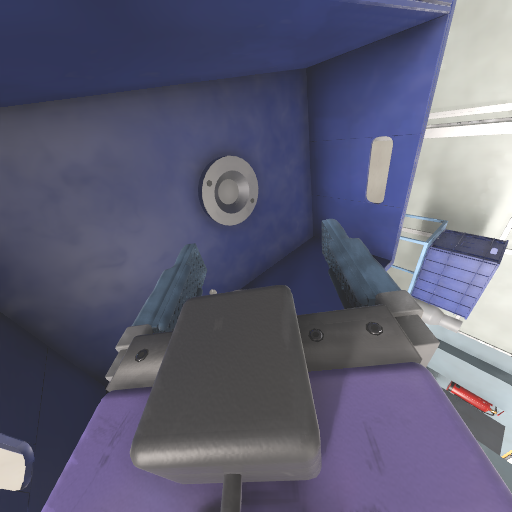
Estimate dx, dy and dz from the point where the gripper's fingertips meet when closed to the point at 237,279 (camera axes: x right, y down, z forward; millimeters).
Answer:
(-37, 51, 218)

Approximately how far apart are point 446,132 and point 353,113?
98.2 centimetres

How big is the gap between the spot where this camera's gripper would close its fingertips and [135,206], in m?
0.17

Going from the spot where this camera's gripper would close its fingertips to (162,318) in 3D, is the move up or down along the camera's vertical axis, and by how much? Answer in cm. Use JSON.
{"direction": "down", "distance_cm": 3.7}

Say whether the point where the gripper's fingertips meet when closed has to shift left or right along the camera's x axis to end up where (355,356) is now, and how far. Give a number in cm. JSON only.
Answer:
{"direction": "right", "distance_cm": 2.5}

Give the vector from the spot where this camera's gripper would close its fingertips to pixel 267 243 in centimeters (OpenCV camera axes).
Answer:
(2.0, -1.7, 23.8)

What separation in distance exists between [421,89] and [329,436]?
1.147 ft

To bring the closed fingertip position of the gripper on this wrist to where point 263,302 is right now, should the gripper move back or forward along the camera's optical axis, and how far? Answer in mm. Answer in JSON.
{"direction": "back", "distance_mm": 106}

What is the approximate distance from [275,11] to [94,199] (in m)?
0.21

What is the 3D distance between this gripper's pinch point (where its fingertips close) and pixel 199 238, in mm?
166

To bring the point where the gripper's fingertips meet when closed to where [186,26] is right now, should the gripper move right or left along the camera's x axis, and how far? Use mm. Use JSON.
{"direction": "left", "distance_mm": 38}

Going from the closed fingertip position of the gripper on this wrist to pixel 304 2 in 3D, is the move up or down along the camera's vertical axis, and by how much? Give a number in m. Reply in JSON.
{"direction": "up", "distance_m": 0.126}

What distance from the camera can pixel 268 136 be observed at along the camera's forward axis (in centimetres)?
31.5

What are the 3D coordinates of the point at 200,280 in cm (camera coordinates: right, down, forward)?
(-4.2, 1.9, 15.3)

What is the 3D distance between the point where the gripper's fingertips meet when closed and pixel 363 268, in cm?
7.9

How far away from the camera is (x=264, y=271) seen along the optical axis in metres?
0.42

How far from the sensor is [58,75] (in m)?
0.12

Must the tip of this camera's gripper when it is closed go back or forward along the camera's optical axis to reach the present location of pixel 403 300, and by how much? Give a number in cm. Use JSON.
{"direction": "back", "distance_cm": 8.0}

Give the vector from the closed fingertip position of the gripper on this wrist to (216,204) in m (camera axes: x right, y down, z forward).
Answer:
(-0.058, -0.065, 0.124)

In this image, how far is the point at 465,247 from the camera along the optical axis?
57.40 inches
